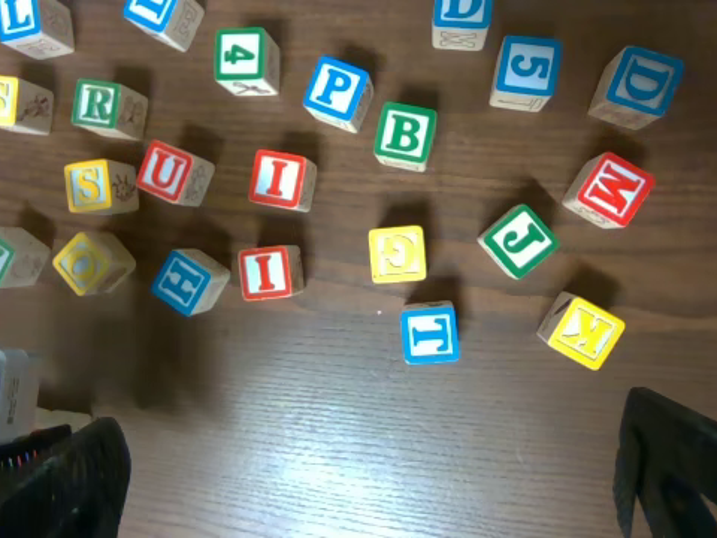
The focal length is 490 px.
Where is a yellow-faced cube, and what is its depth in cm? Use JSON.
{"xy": [398, 245], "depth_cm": 26.9}
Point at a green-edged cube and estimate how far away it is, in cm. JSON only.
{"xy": [520, 241], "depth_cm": 25.9}
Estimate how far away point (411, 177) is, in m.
0.30
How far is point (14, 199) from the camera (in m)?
0.34
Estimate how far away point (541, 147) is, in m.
0.28
